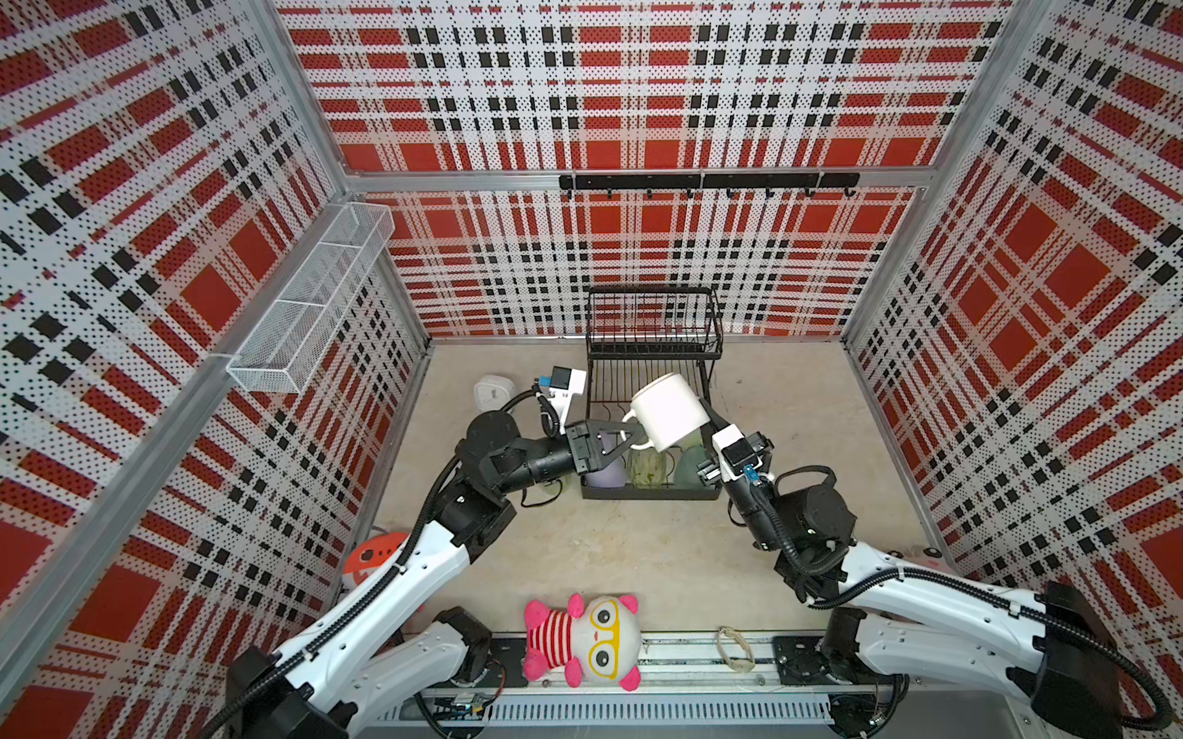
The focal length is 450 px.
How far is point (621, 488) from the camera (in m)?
0.922
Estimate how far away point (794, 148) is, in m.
0.887
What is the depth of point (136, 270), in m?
0.535
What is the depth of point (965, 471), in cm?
86.8
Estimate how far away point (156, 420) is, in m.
0.552
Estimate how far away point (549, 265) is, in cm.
111.2
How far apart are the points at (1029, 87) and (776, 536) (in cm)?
83.8
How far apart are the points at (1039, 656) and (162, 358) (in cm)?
100.9
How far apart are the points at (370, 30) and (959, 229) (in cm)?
111.6
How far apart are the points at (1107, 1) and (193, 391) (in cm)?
132.4
